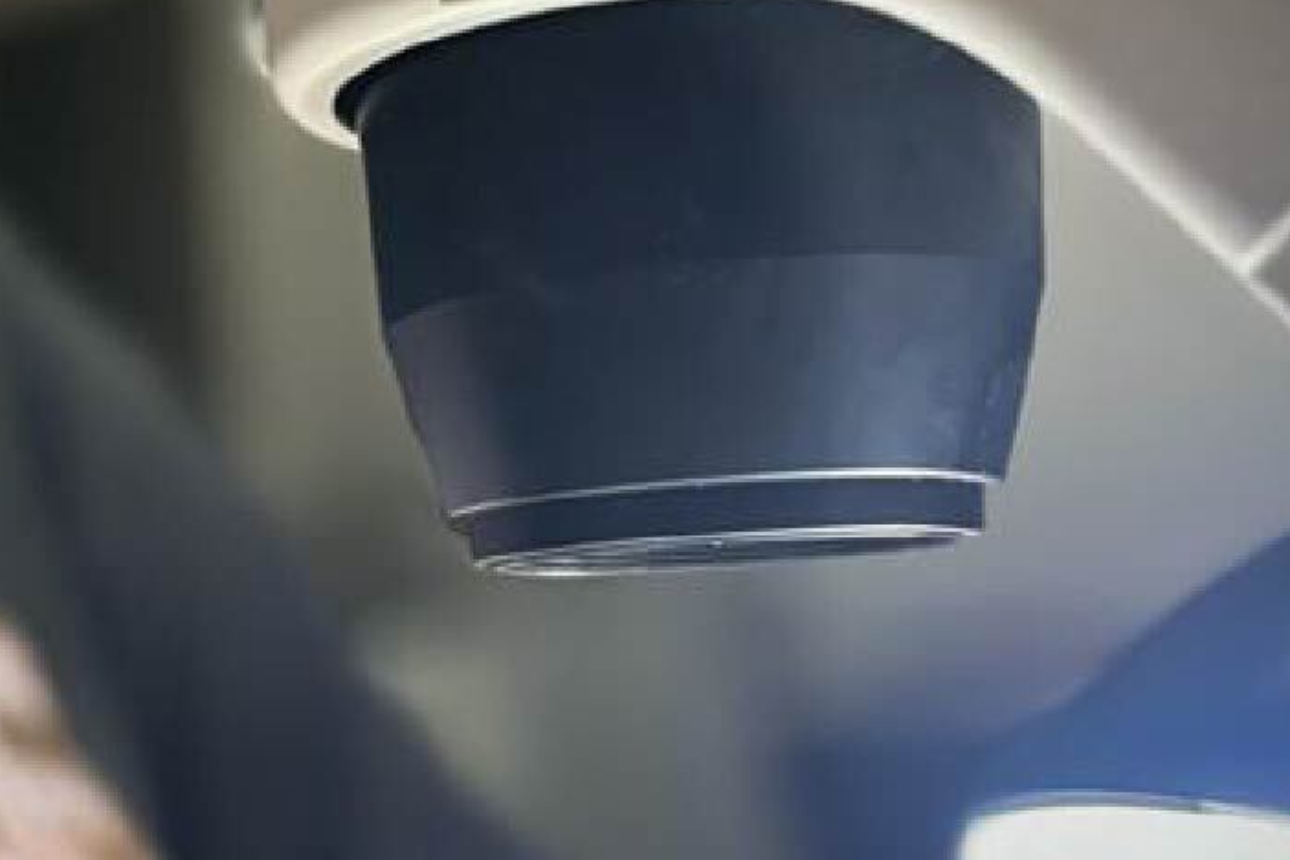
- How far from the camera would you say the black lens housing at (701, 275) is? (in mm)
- 364 millimeters.
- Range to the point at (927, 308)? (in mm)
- 367 millimeters.
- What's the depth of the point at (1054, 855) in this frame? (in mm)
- 404 millimeters.
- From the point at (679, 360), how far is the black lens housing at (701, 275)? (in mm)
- 8 millimeters.
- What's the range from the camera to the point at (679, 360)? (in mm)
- 366 millimeters.
